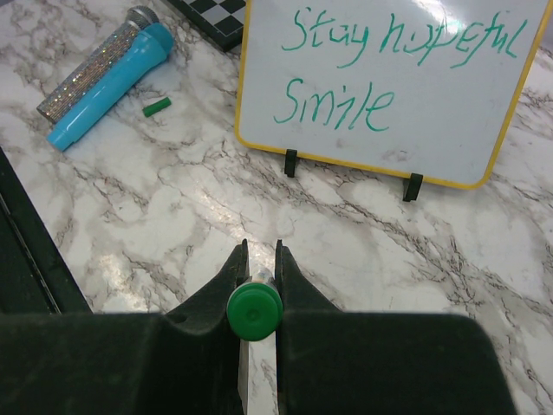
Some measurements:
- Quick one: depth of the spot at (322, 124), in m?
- Maybe 0.397 m.
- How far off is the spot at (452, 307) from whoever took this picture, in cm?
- Roughly 35.1 cm.
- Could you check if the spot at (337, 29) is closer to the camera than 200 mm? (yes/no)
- No.
